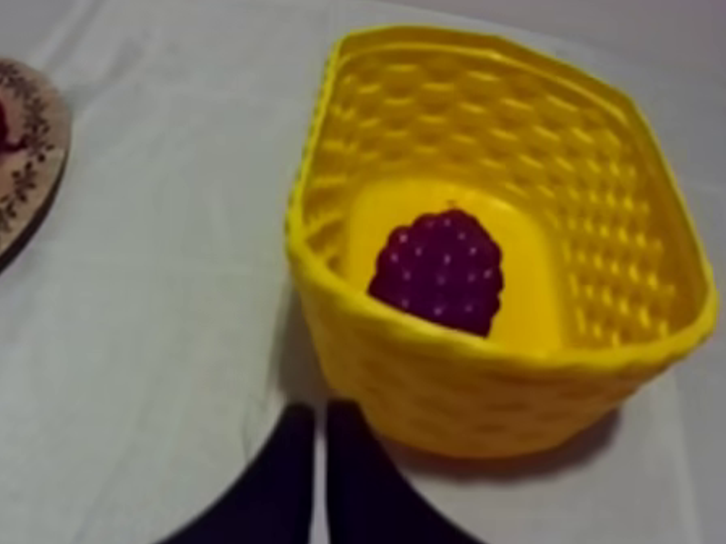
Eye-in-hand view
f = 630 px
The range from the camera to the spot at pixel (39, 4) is 53.5 centimeters.
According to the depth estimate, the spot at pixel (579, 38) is 60.3 centimeters from the camera.
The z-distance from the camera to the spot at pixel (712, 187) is 47.5 centimeters.
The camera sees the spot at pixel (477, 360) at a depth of 20.1 centimeters.
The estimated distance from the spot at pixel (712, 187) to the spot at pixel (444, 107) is 26.7 centimeters.
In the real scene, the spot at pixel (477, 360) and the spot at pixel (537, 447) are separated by 8.8 centimeters, point to point.
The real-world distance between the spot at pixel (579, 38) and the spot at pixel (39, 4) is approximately 55.7 centimeters.
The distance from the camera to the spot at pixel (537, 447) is 26.2 centimeters.
